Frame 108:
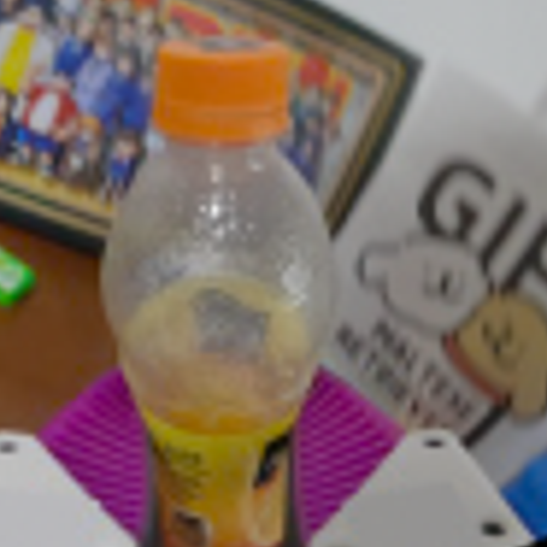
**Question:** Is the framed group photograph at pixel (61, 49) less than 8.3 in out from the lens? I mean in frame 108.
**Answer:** No.

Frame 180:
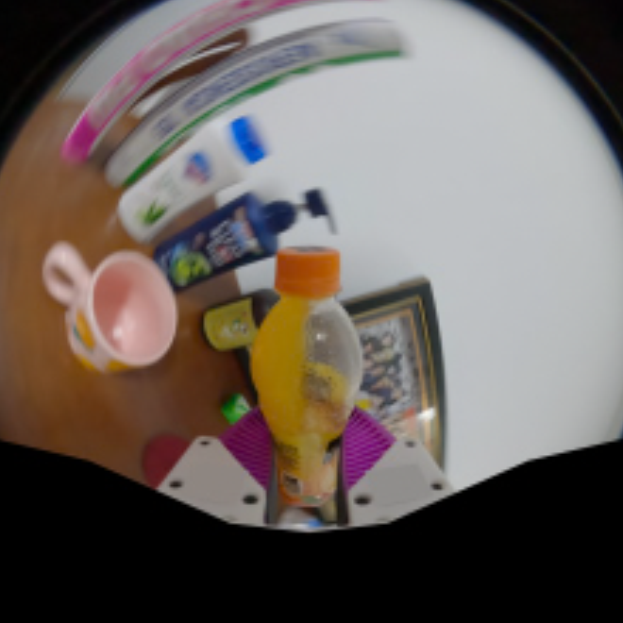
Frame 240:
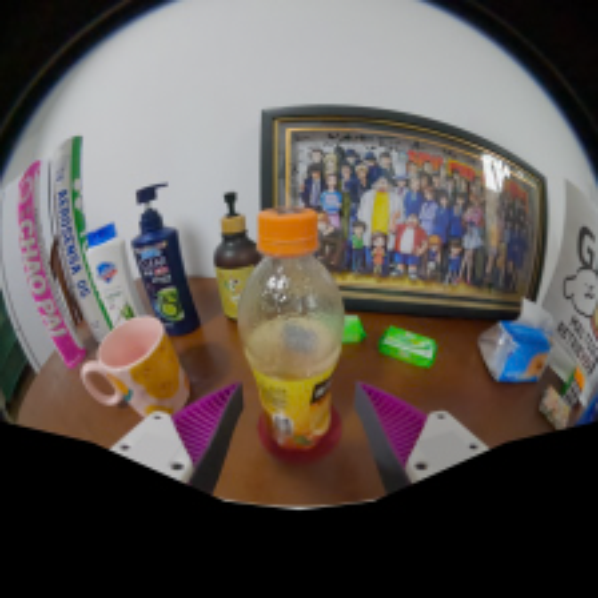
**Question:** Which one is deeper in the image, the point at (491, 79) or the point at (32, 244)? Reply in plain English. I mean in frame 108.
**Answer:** I'd go with the point at (491, 79).

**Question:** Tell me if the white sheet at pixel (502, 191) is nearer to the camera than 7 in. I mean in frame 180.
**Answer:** No.

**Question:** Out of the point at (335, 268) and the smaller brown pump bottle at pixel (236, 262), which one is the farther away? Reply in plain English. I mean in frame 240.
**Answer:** The point at (335, 268) is farther.

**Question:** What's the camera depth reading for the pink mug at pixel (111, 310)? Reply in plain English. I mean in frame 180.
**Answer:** It's about 7.6 in away.

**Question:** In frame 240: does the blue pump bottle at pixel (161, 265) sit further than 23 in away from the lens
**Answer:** No.

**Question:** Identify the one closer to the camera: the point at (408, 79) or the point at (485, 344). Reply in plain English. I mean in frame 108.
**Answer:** I'd say the point at (485, 344).

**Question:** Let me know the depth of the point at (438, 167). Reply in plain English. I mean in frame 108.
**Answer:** That's 17.9 in.

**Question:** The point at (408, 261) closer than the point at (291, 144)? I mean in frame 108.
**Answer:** Yes.

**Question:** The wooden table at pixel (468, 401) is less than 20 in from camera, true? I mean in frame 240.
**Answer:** Yes.

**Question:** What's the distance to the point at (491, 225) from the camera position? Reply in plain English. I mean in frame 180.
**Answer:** It's 15.0 in away.

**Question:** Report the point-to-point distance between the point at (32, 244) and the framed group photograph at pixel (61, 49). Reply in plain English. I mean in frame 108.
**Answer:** 8.3 in

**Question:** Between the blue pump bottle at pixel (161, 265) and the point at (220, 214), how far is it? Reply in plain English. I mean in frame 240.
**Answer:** They're about 9.2 in apart.

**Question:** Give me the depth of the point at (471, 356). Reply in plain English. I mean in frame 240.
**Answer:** The camera is 11.4 in from the point at (471, 356).

